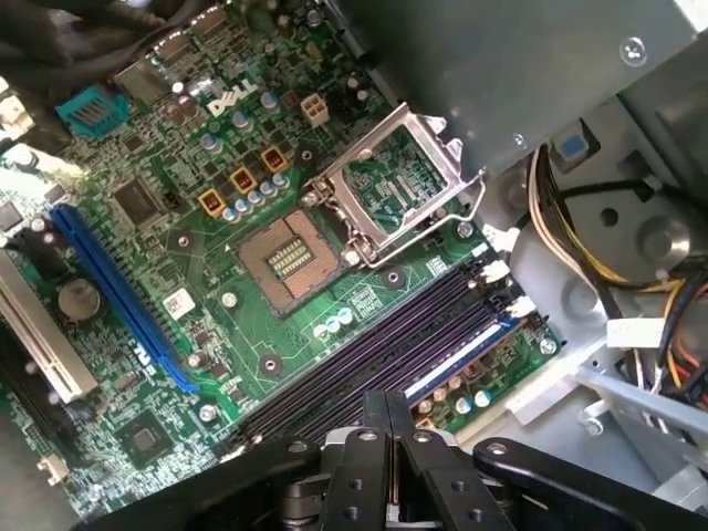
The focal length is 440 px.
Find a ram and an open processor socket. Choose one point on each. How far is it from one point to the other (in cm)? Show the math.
Ram: pixel (458, 353), depth ≈ 19.8 cm
Open processor socket: pixel (287, 256), depth ≈ 21.8 cm
Gap in the image plane ≈ 9.2 cm
Depth gap = 21.8 - 19.8 = 2.0 cm
Total distance = √(gap in the image plane² + depth gap²) = √(9.2² + 2.0²) = 9.4 cm
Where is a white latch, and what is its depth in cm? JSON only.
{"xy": [520, 305], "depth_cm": 20.3}
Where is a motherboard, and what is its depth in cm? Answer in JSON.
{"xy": [145, 333], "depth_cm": 20.6}
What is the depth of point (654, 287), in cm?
20.6
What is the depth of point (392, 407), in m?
0.143
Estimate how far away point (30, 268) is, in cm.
21.5
